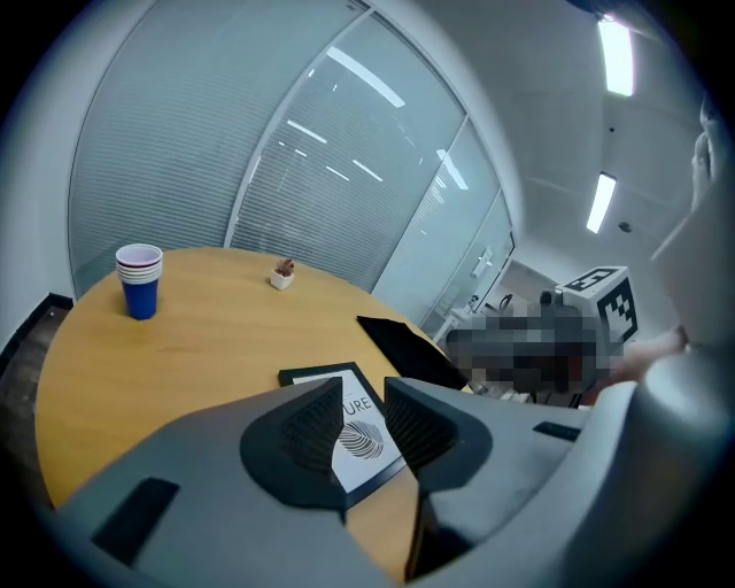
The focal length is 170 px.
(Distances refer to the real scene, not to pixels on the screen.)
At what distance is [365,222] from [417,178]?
53.2 centimetres

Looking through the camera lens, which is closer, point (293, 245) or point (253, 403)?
point (253, 403)

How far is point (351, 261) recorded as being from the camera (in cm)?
123.7

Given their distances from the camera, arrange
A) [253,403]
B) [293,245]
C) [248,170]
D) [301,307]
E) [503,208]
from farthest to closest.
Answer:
1. [503,208]
2. [293,245]
3. [248,170]
4. [301,307]
5. [253,403]

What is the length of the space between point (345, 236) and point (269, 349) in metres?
0.958

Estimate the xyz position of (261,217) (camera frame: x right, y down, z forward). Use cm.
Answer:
(-55.7, -40.9, 79.4)

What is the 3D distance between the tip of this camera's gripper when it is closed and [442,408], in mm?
56

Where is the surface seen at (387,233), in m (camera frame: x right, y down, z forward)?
(0.162, -0.460, 1.260)

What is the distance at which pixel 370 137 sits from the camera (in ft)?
2.678

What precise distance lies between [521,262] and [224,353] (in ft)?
15.324

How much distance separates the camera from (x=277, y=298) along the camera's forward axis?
43.3 cm

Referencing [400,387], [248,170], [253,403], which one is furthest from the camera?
[248,170]

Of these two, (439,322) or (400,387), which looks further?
(439,322)

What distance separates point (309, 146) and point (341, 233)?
54.4 cm

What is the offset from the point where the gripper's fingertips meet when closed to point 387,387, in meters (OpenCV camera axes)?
(0.005, 0.005, -0.010)

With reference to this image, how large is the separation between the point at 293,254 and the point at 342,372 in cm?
89.1

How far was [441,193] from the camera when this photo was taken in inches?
51.01

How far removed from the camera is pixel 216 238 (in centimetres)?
71.4

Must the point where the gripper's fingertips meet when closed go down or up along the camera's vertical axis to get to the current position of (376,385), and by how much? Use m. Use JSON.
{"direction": "down", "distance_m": 0.133}

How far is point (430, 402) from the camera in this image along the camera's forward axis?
0.217ft

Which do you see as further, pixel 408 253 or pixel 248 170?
pixel 408 253

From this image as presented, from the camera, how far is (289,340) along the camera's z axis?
32.4cm

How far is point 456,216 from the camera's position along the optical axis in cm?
154.2

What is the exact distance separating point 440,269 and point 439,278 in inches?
5.17

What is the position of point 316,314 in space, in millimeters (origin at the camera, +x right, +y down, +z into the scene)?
(-136, 54, 462)

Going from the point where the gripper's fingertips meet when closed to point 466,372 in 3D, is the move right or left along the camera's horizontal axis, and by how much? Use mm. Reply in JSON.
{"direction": "right", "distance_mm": 92}

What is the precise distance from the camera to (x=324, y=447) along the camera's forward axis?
2.98 inches
